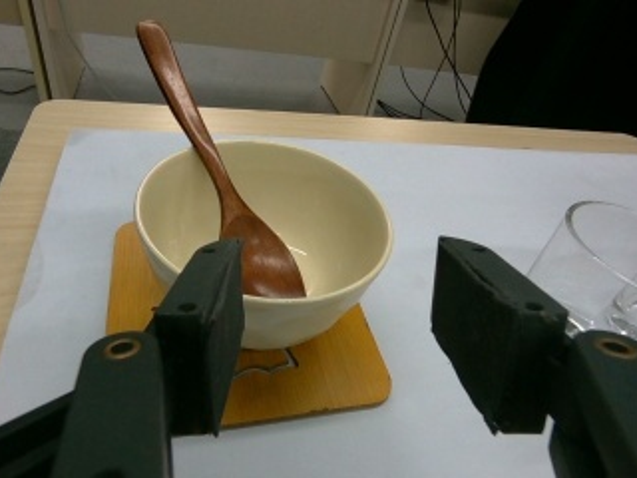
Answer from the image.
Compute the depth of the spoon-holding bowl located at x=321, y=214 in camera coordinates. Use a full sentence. From the viewpoint of this photo, the spoon-holding bowl located at x=321, y=214 is 25.6 centimeters away.
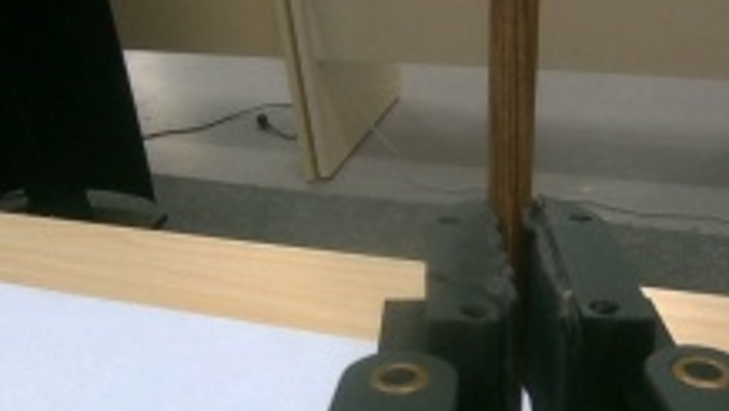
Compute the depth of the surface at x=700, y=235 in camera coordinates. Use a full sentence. From the viewpoint of this photo, the surface at x=700, y=235 is 153.5 centimeters away.
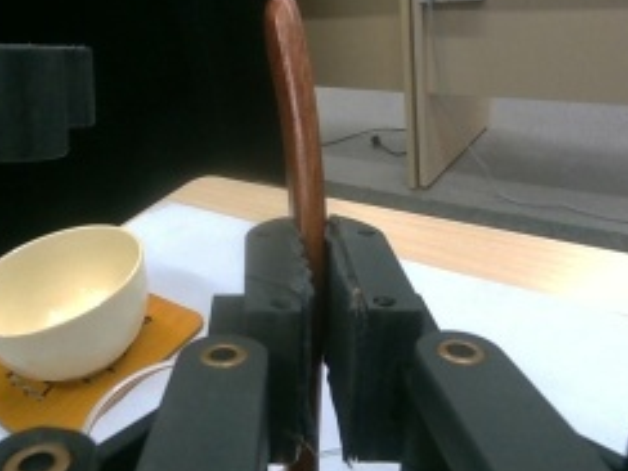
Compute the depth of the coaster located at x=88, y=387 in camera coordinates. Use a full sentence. From the viewpoint of this photo, the coaster located at x=88, y=387 is 35.4 centimeters away.
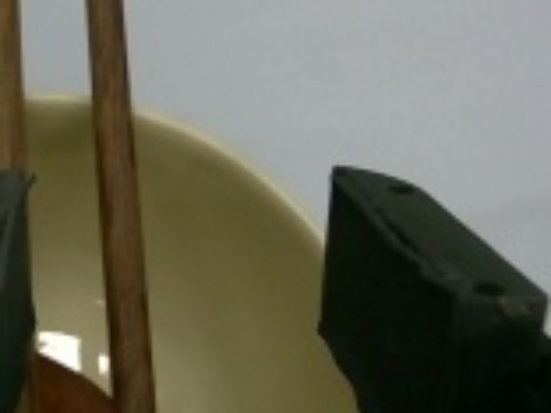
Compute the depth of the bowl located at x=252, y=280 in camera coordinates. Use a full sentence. From the viewpoint of this photo, the bowl located at x=252, y=280 is 15.6 centimeters away.
